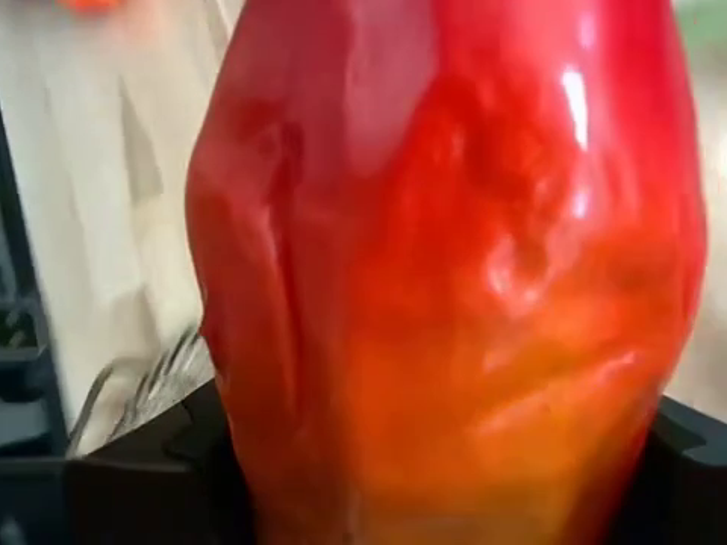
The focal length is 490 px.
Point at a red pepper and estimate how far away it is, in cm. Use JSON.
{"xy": [447, 217], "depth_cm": 5.6}
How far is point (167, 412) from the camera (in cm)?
6.9
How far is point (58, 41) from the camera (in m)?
0.443
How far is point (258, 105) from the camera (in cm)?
6.3
